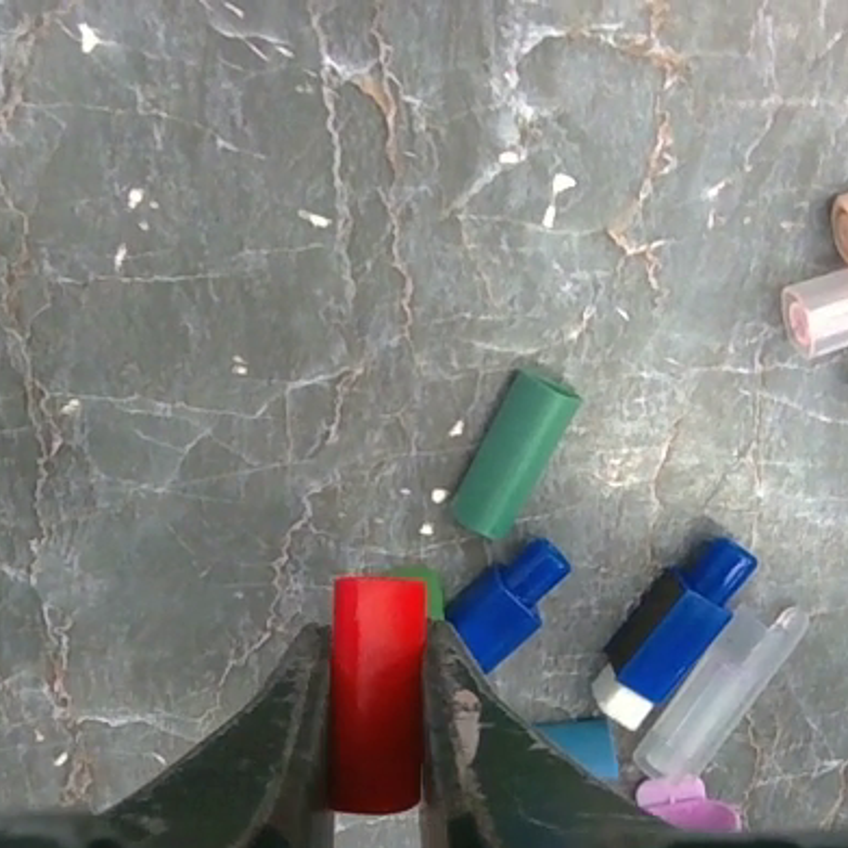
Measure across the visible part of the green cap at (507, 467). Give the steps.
True size ≈ 3.2 cm
Opposite edges: (475, 532), (553, 377)
Size in pixels = sqrt((553 - 475)^2 + (532 - 377)^2) = 174 px
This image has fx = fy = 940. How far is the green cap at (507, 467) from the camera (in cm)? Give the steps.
Distance from the camera = focal length * true size / size in pixels = 940 * 3.2 / 174 = 17.3 cm
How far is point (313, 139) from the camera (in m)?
0.162
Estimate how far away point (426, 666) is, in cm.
12.1
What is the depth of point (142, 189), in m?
0.165
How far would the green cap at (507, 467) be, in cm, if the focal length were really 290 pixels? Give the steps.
Distance from the camera = focal length * true size / size in pixels = 290 * 3.2 / 174 = 5.3 cm
